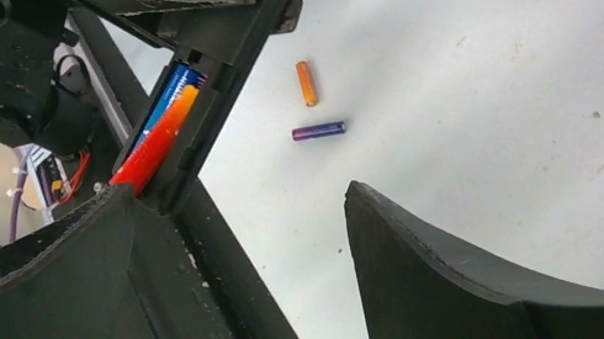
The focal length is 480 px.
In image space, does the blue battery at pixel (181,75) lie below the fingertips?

No.

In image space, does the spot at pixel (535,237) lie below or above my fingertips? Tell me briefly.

The spot at pixel (535,237) appears below the fingertips in the camera image.

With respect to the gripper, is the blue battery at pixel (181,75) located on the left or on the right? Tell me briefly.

My answer: left.

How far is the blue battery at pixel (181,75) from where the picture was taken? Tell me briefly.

I'd say 170 mm.

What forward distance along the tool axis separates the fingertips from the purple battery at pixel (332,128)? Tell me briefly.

Still 166 mm.

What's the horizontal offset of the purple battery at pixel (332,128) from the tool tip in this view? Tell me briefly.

Estimate: 72 mm right.

